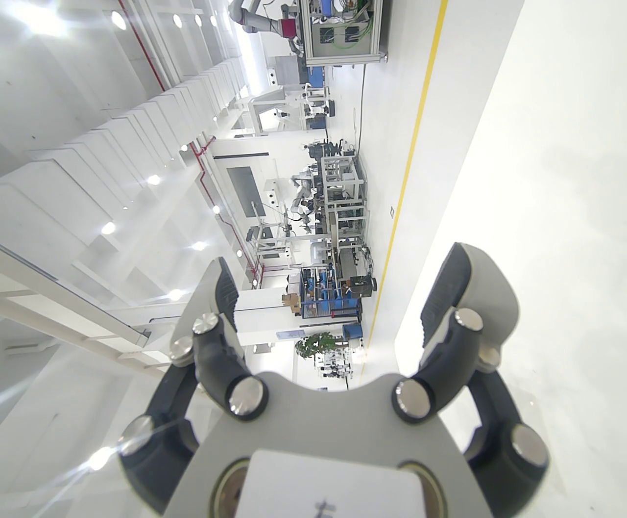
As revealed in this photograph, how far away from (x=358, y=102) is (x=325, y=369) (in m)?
6.941

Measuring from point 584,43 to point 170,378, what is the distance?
35.9 cm

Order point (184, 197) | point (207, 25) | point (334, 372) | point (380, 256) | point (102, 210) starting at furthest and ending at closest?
point (334, 372) > point (184, 197) > point (207, 25) > point (380, 256) > point (102, 210)

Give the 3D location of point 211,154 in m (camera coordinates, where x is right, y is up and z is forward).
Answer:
(-3.319, 2.395, 5.941)

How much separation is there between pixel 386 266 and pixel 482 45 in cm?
249.2

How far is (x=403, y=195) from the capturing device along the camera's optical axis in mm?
2368

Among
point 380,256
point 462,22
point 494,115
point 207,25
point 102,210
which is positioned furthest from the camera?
point 207,25

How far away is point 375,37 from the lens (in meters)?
2.415

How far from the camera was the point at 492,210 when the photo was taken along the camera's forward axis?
11.90 inches

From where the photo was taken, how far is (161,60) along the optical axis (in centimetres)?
322.5

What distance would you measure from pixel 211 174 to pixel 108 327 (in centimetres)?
402.6

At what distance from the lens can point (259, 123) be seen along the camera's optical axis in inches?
238.89

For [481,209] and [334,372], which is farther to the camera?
[334,372]

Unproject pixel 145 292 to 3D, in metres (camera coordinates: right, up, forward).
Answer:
(-3.737, -0.995, 4.351)

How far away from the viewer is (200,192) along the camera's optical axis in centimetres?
576.7

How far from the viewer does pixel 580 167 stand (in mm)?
194

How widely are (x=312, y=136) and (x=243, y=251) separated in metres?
4.292

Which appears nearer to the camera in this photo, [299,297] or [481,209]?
[481,209]

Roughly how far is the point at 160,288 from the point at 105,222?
2724 millimetres

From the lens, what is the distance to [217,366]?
0.220 feet

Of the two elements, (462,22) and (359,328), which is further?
(359,328)

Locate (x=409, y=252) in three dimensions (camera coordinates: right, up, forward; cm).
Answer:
(83.2, -10.9, 236.0)

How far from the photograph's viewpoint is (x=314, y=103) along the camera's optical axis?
6.184 metres
